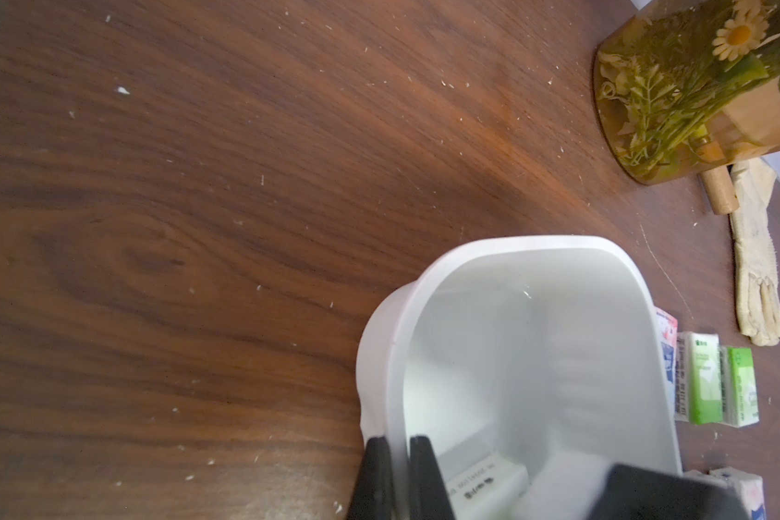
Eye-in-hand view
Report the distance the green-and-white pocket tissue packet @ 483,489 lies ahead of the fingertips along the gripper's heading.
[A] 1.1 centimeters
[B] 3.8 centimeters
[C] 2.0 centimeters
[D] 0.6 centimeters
B
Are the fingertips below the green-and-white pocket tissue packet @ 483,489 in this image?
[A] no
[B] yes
A
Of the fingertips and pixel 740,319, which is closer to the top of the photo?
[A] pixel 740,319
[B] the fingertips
A
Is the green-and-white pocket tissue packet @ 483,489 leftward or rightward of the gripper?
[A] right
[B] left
A
